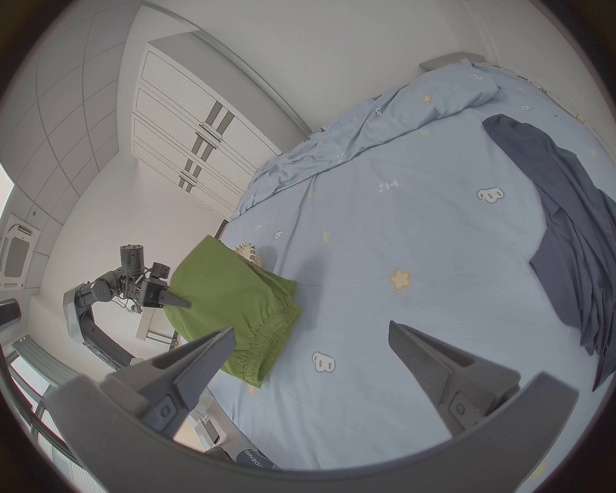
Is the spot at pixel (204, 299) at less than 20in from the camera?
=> yes
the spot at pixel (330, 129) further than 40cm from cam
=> yes
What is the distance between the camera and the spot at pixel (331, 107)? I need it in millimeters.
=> 1201
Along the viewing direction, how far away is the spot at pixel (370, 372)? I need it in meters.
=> 0.210
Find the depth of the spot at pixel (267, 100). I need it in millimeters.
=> 1172
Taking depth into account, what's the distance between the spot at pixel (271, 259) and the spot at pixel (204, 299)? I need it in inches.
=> 11.2
